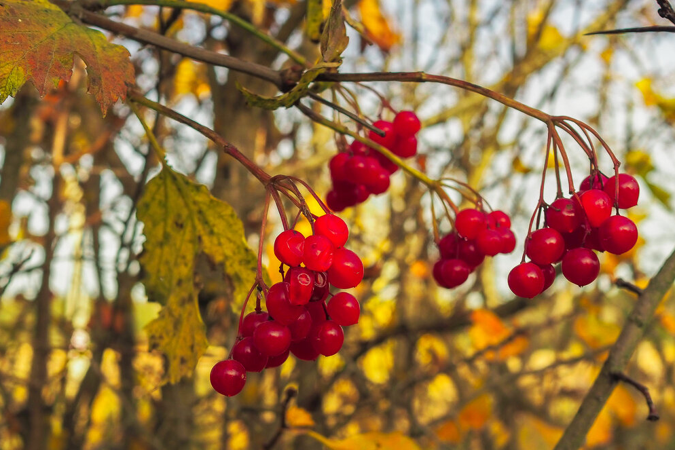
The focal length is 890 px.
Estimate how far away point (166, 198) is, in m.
0.26
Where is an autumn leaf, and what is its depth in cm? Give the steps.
Position in the image: (180, 260)
Endpoints: (183, 376), (188, 178)
Span in the image = √((188 − 183)² + (376 − 178)²) = 198 px
True span ≈ 5.6 cm
Distance = focal length × true span ÷ span in the image = 890 × 5.6 ÷ 198 = 25.2 cm
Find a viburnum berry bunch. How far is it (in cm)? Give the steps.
Position in the image: (297, 303)
Endpoints: (233, 394), (348, 230)
Span in the image = √((348 − 233)² + (394 − 230)²) = 200 px
True span ≈ 4.6 cm
Distance = focal length × true span ÷ span in the image = 890 × 4.6 ÷ 200 = 20.5 cm
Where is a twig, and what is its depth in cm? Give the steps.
Position in the image: (641, 389)
Endpoints: (618, 372), (659, 417)
Span in the image = √((659 − 618)² + (417 − 372)²) = 61 px
True span ≈ 1.6 cm
Distance = focal length × true span ÷ span in the image = 890 × 1.6 ÷ 61 = 23.3 cm
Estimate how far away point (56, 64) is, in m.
0.21
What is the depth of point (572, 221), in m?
0.22
